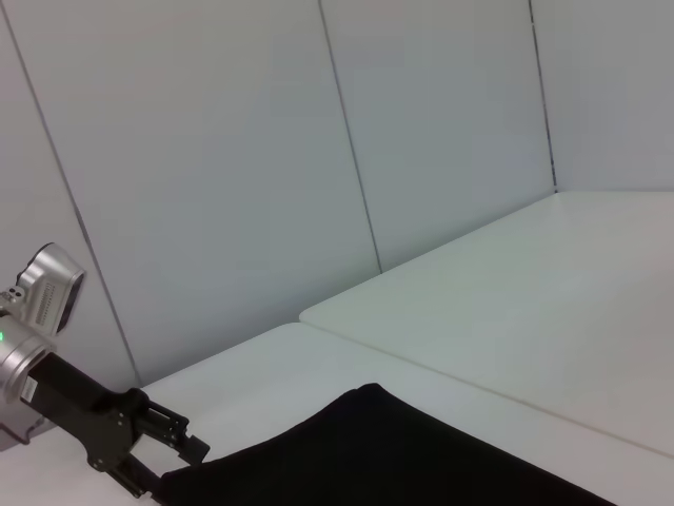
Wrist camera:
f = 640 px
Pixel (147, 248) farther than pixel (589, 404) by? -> 30.1cm
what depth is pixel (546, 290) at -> 76.8cm
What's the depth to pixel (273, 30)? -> 85.8cm
